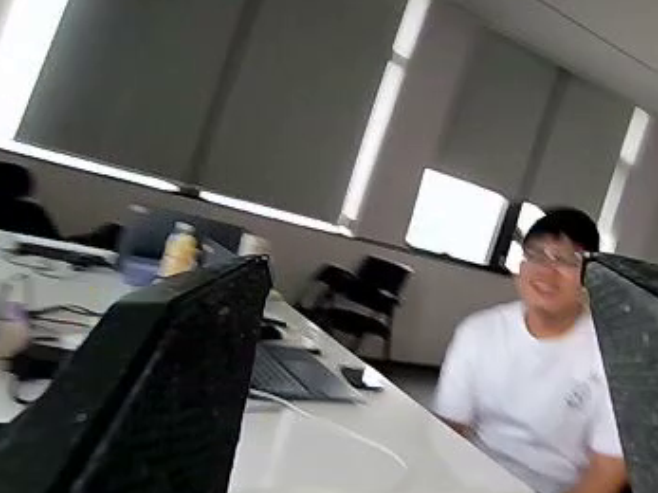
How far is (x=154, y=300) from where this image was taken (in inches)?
3.00

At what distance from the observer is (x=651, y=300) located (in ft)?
0.222

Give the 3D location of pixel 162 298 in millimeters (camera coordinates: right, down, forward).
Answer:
(-21, 7, 77)

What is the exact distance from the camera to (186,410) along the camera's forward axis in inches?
2.91

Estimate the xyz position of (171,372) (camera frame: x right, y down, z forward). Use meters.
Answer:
(-0.018, 0.015, 0.070)

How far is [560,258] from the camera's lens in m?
1.176

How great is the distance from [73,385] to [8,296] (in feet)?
3.634

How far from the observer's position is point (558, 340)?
1.232 meters

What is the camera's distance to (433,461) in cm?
94.2

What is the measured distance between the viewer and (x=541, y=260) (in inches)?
47.14

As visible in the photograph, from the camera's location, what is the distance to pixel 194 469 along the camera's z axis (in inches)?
3.01

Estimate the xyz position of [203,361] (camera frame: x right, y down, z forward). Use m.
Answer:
(-0.016, 0.015, 0.079)

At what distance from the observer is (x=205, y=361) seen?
0.079 metres
